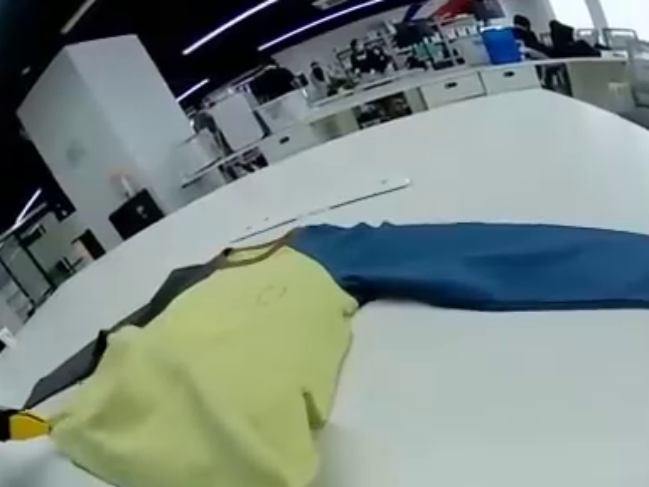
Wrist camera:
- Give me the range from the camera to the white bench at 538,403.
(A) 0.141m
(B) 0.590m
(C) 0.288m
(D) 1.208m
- (A)
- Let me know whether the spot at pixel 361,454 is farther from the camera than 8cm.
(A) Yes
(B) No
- (A)
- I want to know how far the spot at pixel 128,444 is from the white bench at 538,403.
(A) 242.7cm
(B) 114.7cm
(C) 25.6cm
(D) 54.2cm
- (C)
